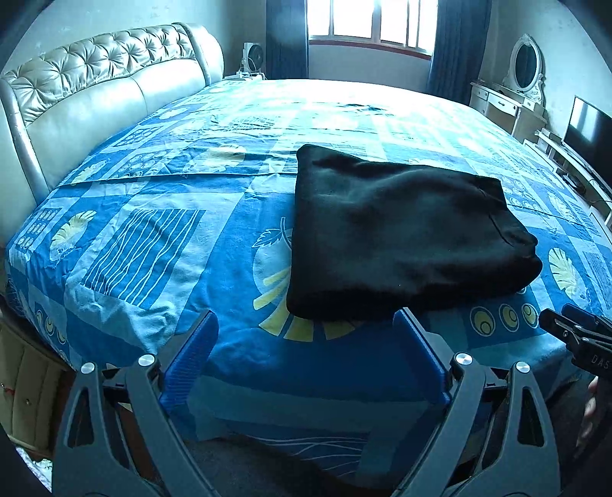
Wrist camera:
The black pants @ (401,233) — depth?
That's 202 mm.

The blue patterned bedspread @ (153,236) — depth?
That's 267 mm.

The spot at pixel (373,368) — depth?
That's 162 mm.

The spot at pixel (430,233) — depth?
That's 205 mm.

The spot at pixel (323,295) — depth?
That's 158 mm.

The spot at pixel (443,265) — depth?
That's 171 mm.

